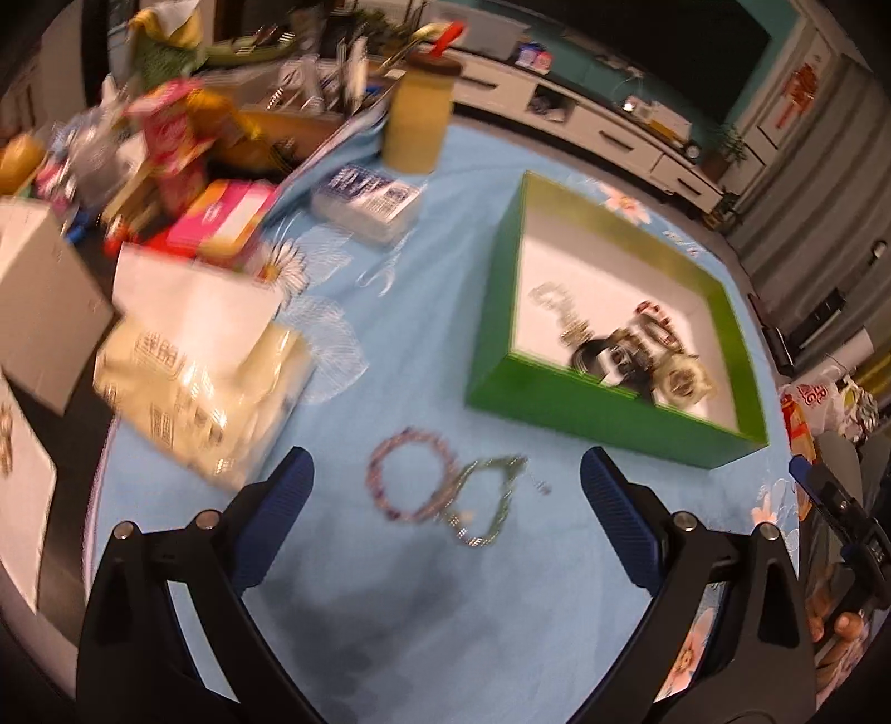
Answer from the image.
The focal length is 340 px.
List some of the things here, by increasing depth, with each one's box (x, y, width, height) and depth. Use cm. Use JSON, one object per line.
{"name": "pink box", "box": [168, 180, 107, 90], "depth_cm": 17.0}
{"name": "green box", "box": [467, 172, 301, 296], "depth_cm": 18.6}
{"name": "yellow jar", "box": [383, 53, 80, 121], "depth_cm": 28.3}
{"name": "white tv cabinet", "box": [447, 48, 276, 164], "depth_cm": 131.9}

